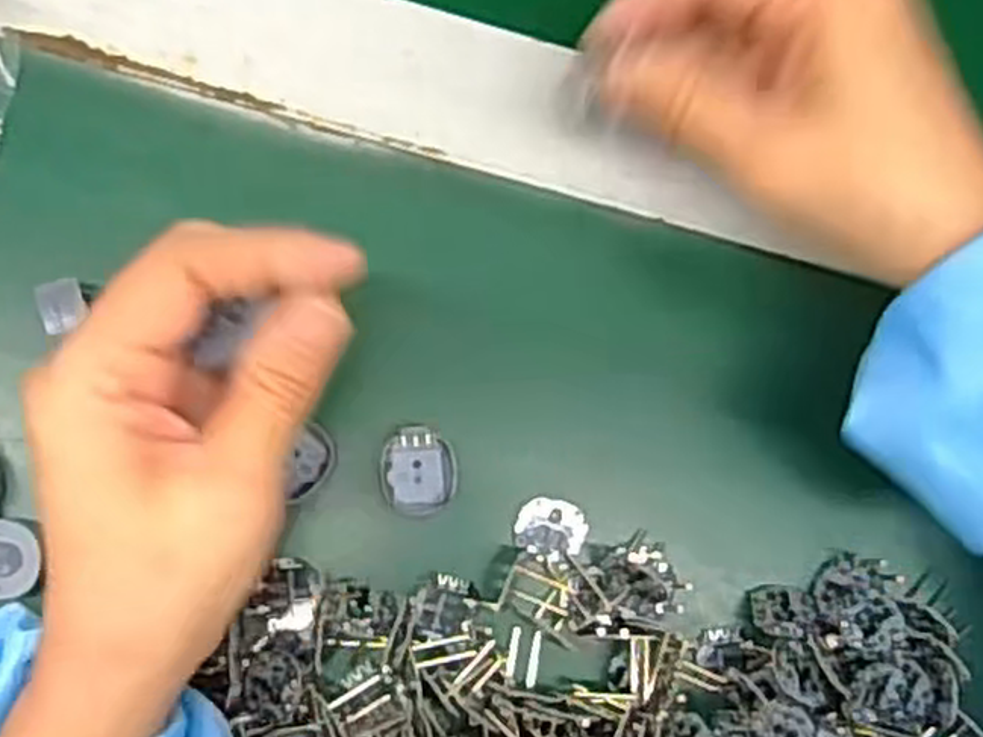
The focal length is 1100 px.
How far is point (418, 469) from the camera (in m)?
0.37
